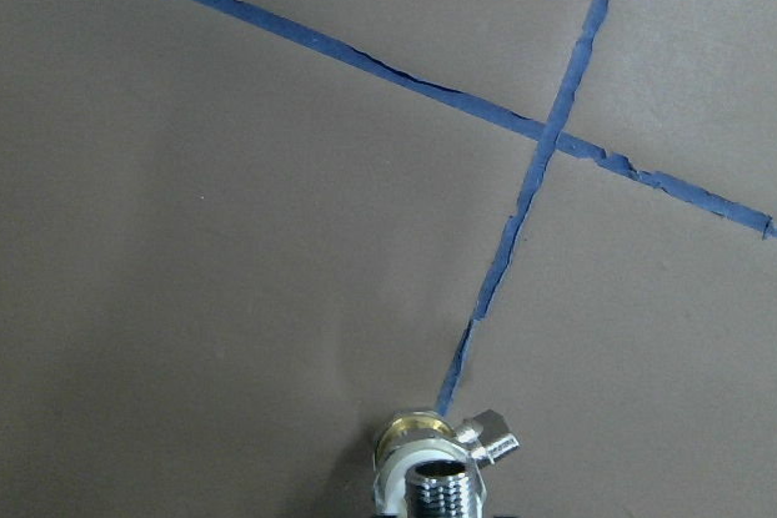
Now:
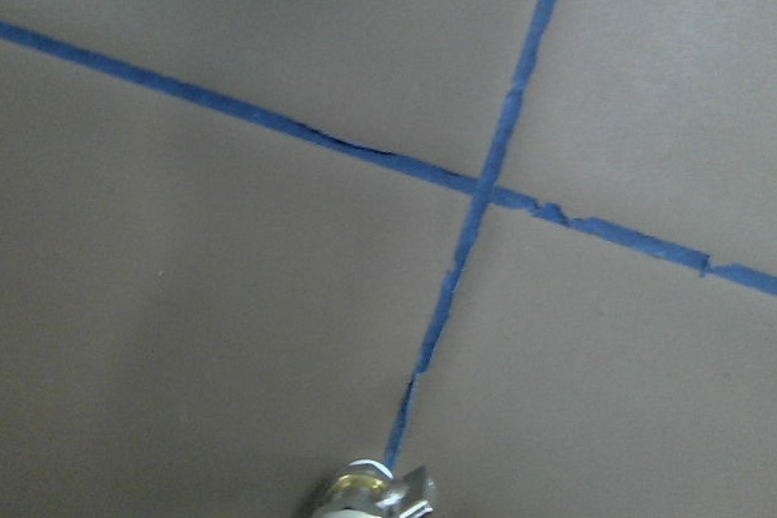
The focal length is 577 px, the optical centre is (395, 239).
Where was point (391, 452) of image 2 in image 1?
[443, 401]
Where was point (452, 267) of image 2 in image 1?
[515, 212]
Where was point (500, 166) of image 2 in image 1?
[567, 113]
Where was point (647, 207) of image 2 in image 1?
[713, 165]
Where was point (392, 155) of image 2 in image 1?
[457, 93]
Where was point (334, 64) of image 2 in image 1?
out of view
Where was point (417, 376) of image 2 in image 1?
[475, 322]
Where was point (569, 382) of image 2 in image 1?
[629, 338]
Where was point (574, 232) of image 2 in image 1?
[640, 185]
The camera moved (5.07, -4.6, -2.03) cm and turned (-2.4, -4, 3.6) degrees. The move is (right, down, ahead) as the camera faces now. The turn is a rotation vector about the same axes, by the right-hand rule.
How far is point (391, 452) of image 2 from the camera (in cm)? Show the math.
In image 1: (443, 401)
Lens distortion: small
Corrected for the turn = (443, 401) rotated by (2.4, 4, -3.6) degrees = (492, 372)
Disparity in x = 492 - 391 = 101 px
Pixels from centre = 492 - 395 = 97 px
Depth = (focal length · move right - pixels from centre · move ahead) / disparity = (577 · 5.07 - 97 · (-2.03)) / 101 = (2925.39 - (-196.91)) / 101 = 3122.3 / 101 = 30.9 cm
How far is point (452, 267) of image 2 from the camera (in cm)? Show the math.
In image 1: (515, 212)
Lens distortion: small
Corrected for the turn = (515, 212) rotated by (2.4, 4, -3.6) degrees = (555, 178)
Disparity in x = 555 - 452 = 103 px
Pixels from centre = 555 - 395 = 160 px
Depth = (focal length · move right - pixels from centre · move ahead) / disparity = (577 · 5.07 - 160 · (-2.03)) / 103 = (2925.39 - (-324.8)) / 103 = 3250.19 / 103 = 31.6 cm
